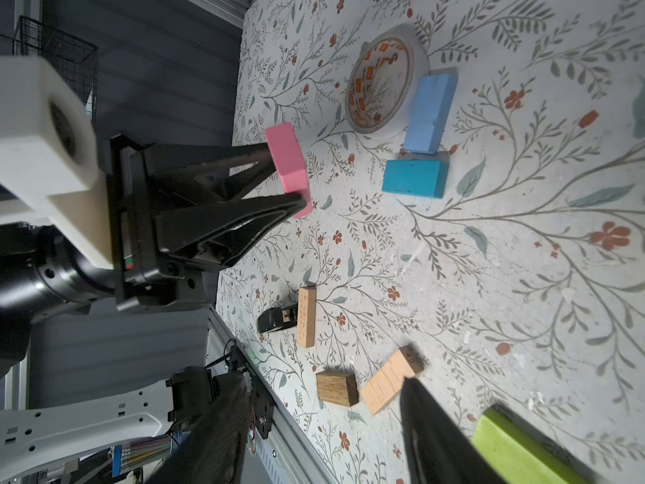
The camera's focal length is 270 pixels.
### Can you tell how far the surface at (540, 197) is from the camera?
About 18.2 cm

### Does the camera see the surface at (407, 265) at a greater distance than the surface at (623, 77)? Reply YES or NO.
YES

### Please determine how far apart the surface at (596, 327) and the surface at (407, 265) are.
About 13.7 cm

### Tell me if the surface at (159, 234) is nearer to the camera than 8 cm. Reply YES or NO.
NO

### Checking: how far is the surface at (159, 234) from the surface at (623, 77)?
About 26.8 cm

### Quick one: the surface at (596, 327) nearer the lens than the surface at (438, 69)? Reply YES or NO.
YES

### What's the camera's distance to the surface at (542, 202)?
About 18.1 cm

